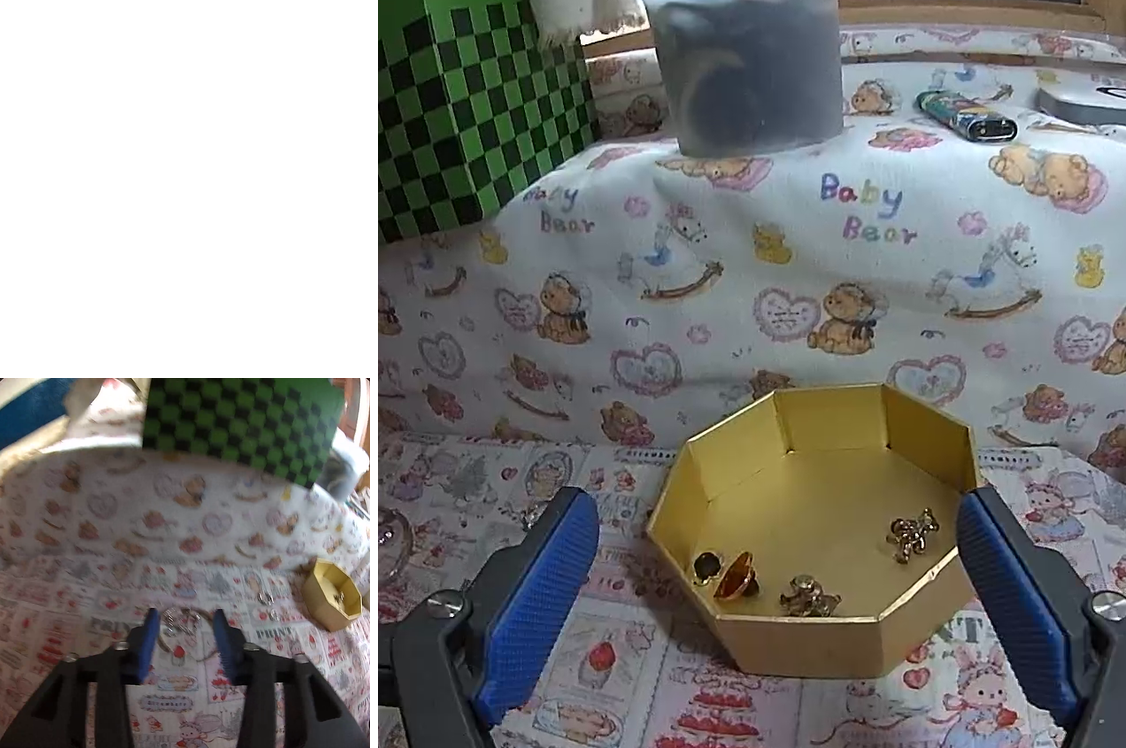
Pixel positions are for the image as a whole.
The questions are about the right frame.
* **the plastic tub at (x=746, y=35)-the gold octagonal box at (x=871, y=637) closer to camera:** the gold octagonal box
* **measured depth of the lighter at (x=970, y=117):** 190 millimetres
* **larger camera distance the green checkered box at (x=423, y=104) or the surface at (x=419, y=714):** the green checkered box at (x=423, y=104)
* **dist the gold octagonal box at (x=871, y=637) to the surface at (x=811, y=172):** 160 millimetres
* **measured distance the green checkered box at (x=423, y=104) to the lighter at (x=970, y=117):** 223 millimetres
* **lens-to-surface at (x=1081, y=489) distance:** 219 millimetres
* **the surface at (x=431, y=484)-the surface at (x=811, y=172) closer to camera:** the surface at (x=811, y=172)
